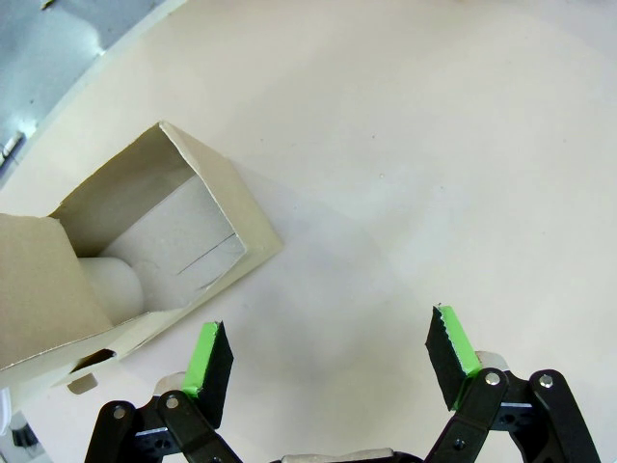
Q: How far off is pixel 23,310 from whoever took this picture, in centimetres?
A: Roughly 10.3 cm.
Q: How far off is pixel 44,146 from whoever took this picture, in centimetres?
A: Roughly 27.9 cm.
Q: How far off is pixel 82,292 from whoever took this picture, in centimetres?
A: Roughly 14.9 cm.
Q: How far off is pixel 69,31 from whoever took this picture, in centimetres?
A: Roughly 137.1 cm.
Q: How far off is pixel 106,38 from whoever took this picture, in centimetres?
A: Roughly 131.7 cm.
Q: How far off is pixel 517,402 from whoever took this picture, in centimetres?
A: Roughly 8.0 cm.
